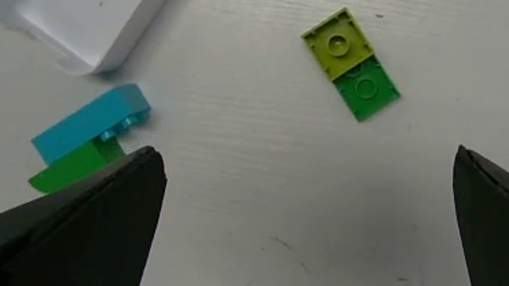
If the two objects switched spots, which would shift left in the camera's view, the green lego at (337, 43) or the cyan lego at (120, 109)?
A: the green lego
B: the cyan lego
A: the green lego
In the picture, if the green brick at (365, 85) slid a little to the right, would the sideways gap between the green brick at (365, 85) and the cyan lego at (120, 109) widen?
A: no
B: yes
B: yes
